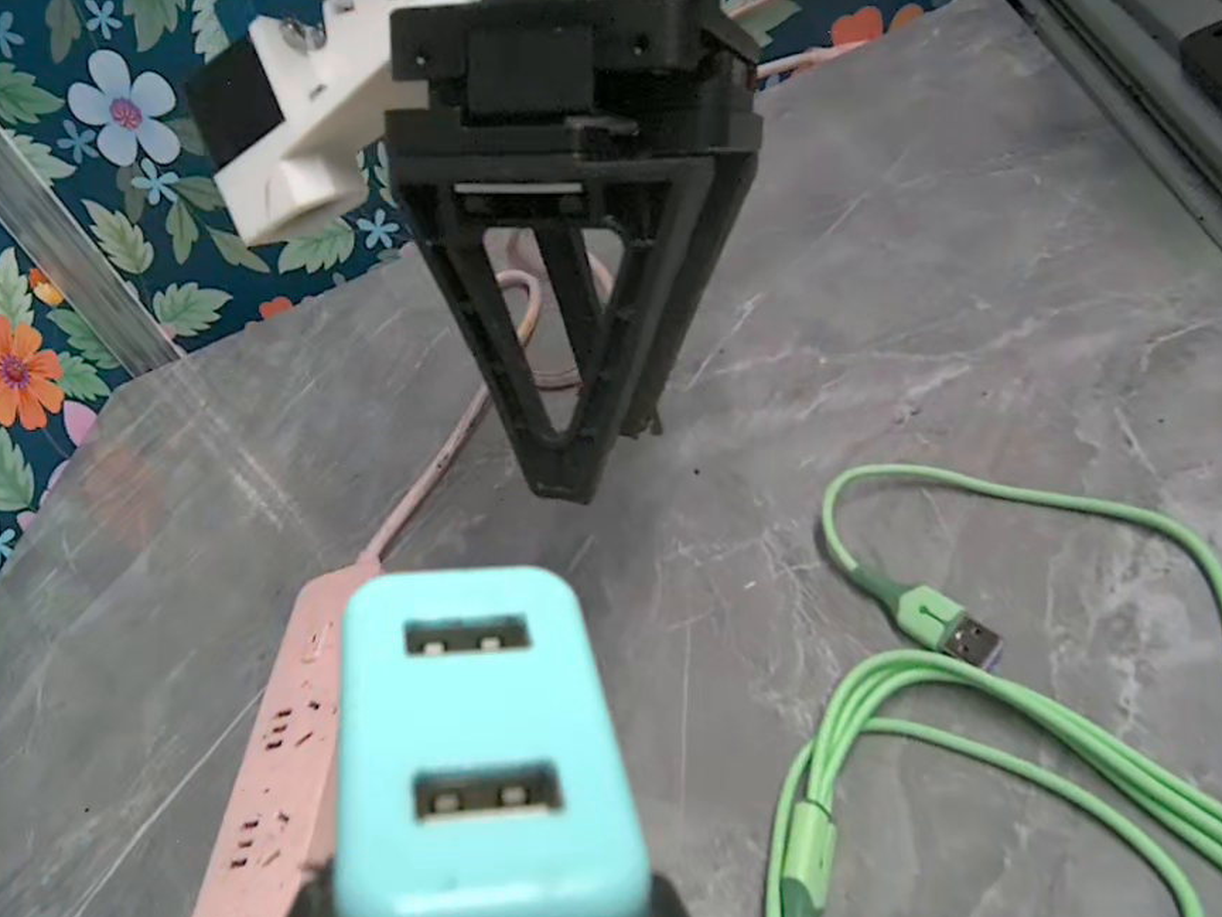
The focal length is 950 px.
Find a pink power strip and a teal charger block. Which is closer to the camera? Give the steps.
Pink power strip: at (282, 797), depth: about 34.0 cm
Teal charger block: at (488, 838), depth: about 8.6 cm
Comparison: 8.6 < 34.0
Closer: teal charger block
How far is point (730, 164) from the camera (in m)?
0.221
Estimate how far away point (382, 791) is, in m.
0.090
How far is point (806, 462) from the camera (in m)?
0.372
